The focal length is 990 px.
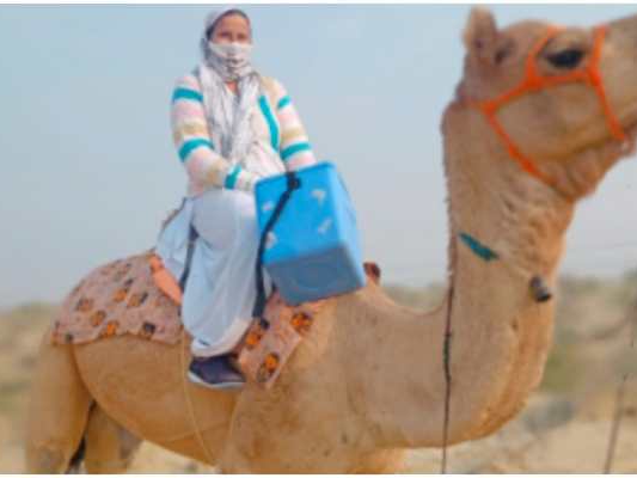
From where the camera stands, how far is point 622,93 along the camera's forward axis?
123 inches

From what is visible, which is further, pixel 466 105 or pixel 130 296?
pixel 130 296

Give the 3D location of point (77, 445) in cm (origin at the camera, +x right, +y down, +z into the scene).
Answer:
(-123, 105, 505)

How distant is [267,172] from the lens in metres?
4.26

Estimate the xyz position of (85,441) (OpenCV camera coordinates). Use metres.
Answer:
(-1.21, 1.06, 5.18)

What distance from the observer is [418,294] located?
63.9 ft

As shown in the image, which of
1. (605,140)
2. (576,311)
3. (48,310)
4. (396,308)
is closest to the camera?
(605,140)

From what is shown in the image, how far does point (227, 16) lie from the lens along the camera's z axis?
14.0 feet

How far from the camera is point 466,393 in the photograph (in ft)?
11.1

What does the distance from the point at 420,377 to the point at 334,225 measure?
633mm

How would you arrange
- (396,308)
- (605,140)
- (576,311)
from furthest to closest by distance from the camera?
(576,311) > (396,308) > (605,140)

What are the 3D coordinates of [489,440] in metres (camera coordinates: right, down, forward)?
(1.82, 2.15, 10.54)

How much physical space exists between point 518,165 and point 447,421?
914 millimetres

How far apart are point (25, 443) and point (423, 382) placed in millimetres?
2424

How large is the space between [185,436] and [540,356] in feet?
5.76

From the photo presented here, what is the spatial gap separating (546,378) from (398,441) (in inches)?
405

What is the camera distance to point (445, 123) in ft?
11.9

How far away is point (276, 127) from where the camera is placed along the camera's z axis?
440 centimetres

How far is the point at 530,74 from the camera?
3280 millimetres

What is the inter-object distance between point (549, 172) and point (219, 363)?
1.58 m

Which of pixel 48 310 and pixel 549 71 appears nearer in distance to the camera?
pixel 549 71

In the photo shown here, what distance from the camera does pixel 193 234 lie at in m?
4.37

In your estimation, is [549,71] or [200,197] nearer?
[549,71]
